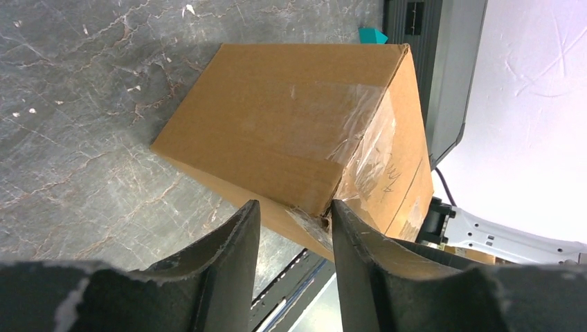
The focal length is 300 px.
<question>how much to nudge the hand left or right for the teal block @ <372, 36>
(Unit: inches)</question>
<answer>right 4.2 inches</answer>
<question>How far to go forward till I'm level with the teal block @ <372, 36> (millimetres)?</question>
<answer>321 millimetres</answer>
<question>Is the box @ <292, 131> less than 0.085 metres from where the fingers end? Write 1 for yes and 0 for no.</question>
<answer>1</answer>
